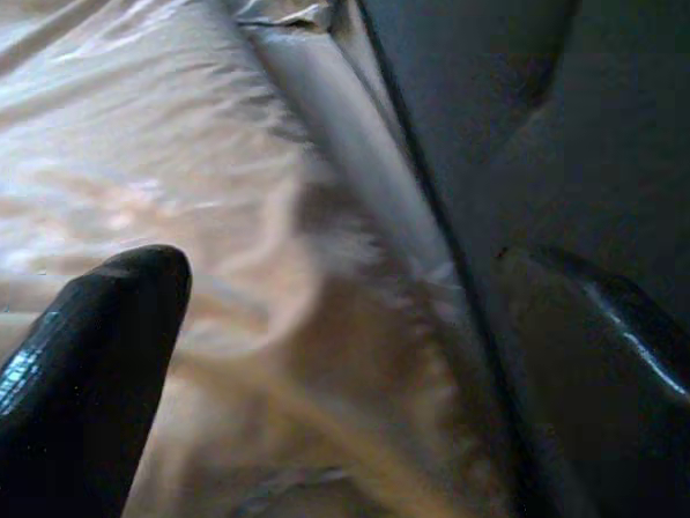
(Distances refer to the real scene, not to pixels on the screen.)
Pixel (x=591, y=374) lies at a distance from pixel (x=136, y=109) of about 34.6 centimetres.
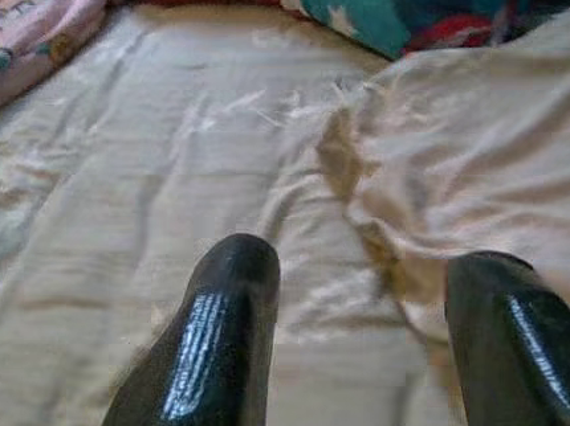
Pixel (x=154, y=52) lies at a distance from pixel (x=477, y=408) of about 94.1 centimetres.
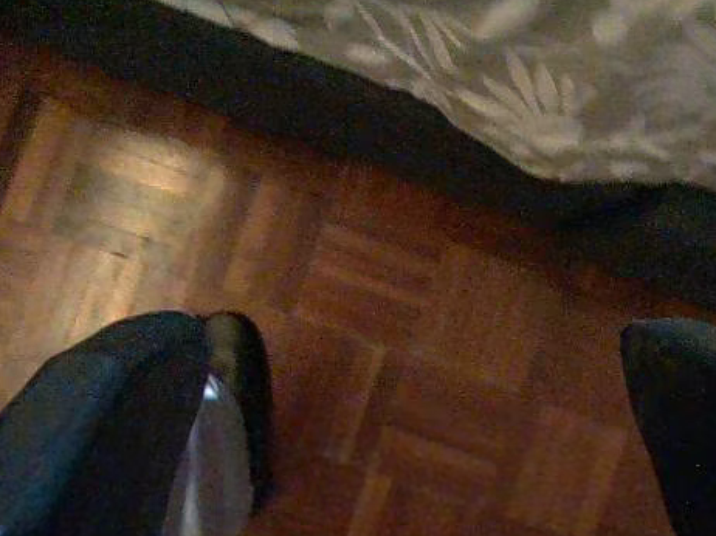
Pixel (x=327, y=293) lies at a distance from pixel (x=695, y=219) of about 34.8 centimetres.
